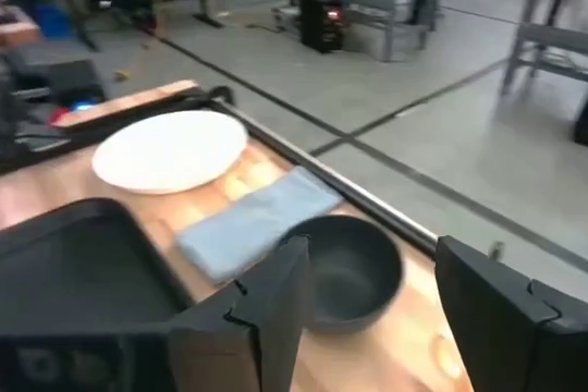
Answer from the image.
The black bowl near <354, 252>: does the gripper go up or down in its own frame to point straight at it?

down

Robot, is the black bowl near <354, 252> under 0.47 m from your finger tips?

yep

